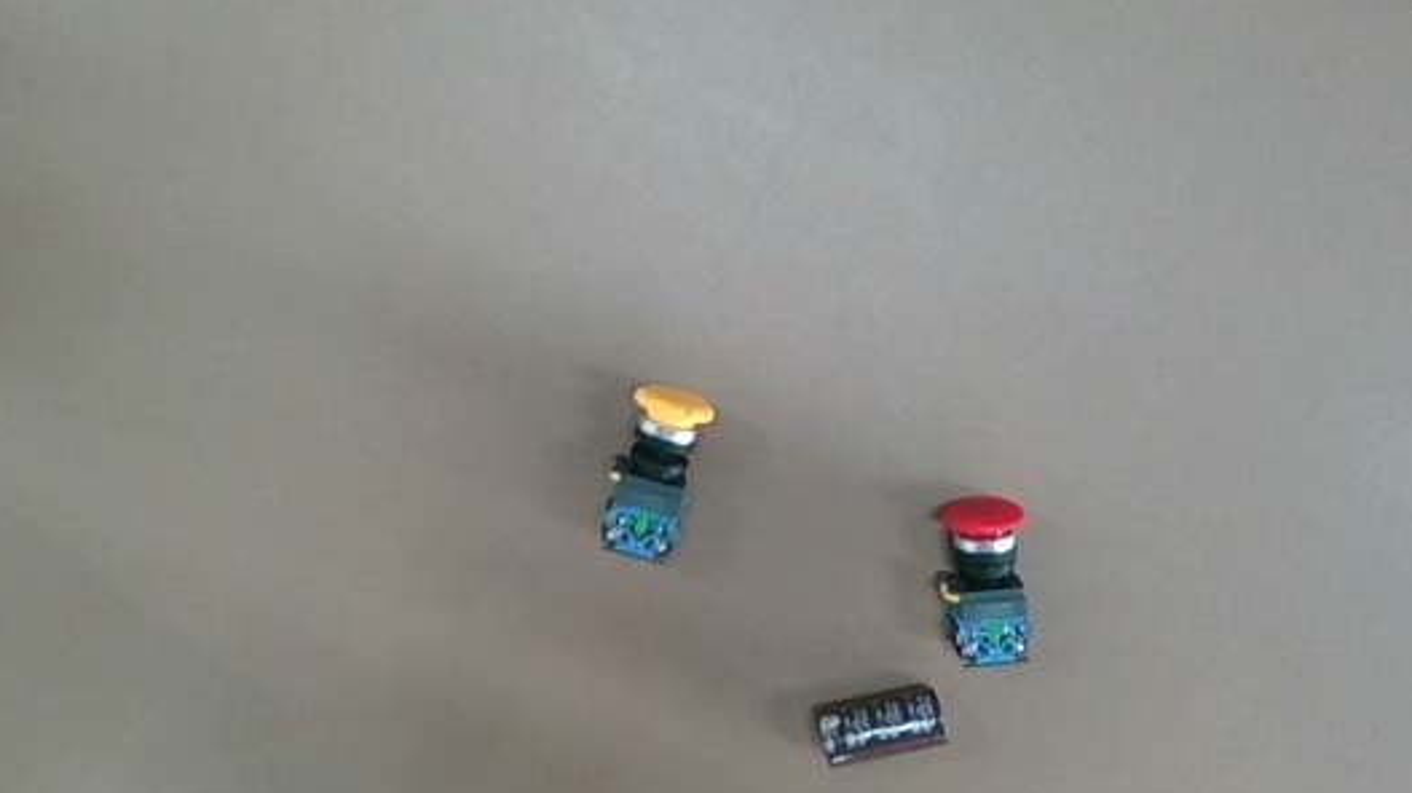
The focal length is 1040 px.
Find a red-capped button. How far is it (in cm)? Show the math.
Pixel: (984, 515)
Endpoints: (941, 518), (1024, 518)
Apparent size = 1024 - 941 = 83 px
Physical size ≈ 3.8 cm
Distance = focal length × physical size / apparent size = 1040 × 3.8 / 83 = 47.6 cm
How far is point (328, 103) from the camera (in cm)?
48.6
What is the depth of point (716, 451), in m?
0.515
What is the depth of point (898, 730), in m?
0.520
